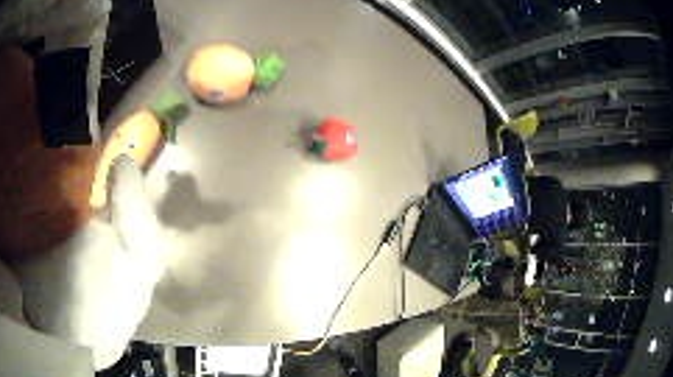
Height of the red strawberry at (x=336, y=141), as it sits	2.8 inches
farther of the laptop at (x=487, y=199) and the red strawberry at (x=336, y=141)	the laptop
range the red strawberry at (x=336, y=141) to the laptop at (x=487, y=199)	20.6 inches
